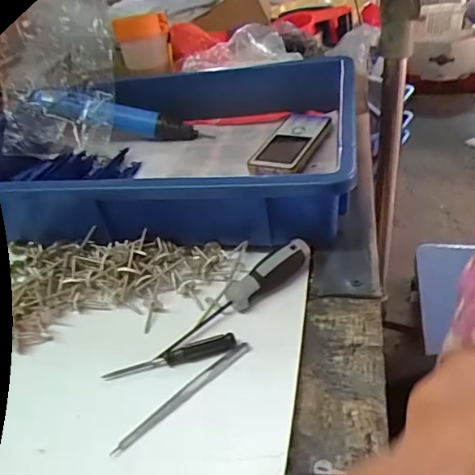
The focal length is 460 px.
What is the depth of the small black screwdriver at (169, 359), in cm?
32.2
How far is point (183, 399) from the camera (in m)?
0.296
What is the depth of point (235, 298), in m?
0.342
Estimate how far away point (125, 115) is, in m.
0.581
